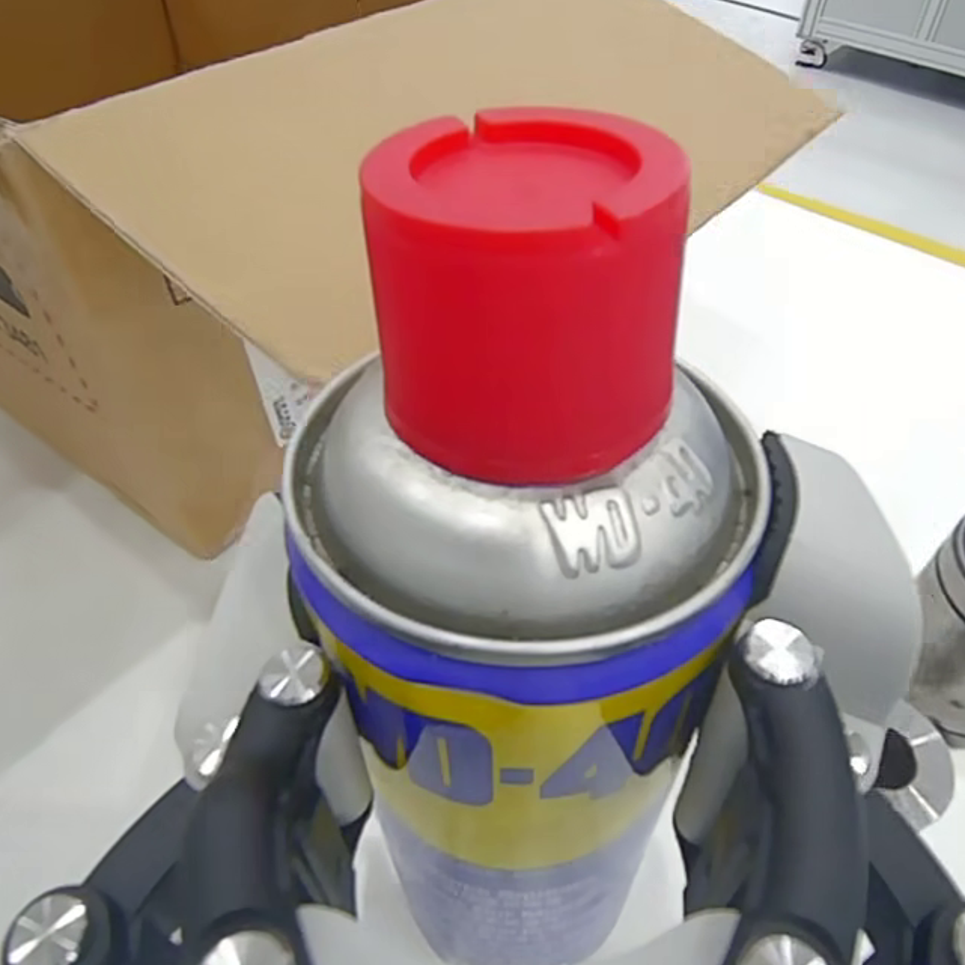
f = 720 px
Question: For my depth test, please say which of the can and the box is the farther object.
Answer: In terms of distance to the camera, between the can and the box the larger belongs to the box.

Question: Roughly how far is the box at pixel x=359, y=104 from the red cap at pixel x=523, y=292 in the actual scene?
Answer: Taking depth into account, the box and the red cap are 0.151 m apart.

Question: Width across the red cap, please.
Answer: The red cap is approximately 0.030 m in width.

